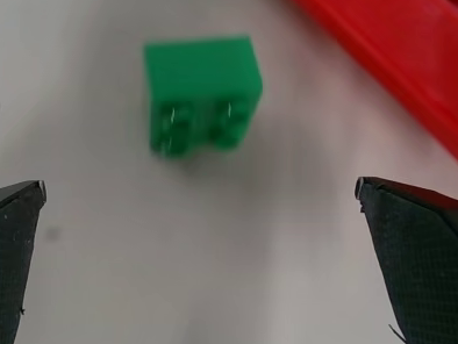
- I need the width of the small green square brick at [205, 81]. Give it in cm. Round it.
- around 3 cm
